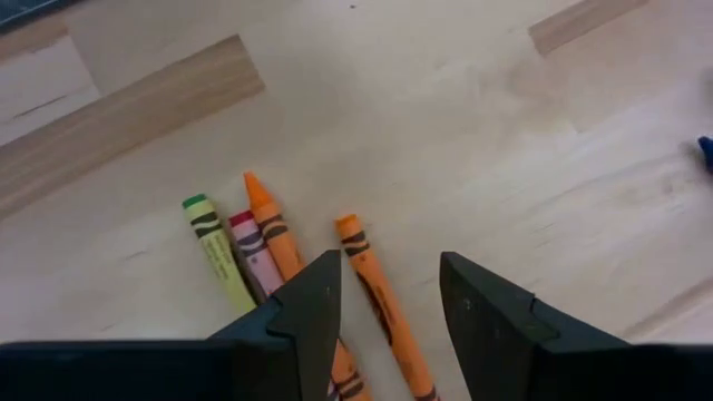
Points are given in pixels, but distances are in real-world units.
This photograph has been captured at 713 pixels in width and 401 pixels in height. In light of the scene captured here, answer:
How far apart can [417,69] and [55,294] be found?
151 millimetres

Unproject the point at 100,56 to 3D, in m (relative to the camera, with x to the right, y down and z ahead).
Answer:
(-0.091, -0.052, 0.125)

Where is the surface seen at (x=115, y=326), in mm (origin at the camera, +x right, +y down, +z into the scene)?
(-86, 43, 126)

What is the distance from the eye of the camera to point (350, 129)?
130 millimetres

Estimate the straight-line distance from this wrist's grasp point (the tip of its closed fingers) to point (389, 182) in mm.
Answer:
34

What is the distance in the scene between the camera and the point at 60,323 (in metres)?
0.125

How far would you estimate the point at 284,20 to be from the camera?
128 mm

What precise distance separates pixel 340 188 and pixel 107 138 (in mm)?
83

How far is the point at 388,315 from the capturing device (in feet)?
0.409

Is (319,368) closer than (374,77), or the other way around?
(319,368)

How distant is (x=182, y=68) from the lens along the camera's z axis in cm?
12.6

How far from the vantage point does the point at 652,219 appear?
13.6cm

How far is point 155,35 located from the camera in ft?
0.413

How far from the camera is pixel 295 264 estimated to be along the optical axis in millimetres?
123

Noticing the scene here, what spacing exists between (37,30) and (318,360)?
14.7cm

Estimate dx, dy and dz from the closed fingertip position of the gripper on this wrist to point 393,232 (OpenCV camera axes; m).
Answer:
(0.002, -0.009, 0.021)

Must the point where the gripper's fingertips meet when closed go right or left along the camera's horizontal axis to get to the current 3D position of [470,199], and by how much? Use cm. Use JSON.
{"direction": "right", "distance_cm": 3.1}

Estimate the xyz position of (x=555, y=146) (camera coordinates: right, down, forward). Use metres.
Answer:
(0.073, -0.021, 0.134)

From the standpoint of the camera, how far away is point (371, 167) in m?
0.130

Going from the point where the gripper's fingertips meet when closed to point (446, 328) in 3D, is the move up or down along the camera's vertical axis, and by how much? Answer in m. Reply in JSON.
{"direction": "down", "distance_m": 0.026}

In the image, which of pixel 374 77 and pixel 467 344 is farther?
pixel 374 77

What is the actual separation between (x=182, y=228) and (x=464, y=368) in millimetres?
101

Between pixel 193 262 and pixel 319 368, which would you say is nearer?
pixel 319 368

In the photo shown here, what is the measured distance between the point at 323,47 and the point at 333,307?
0.092 metres
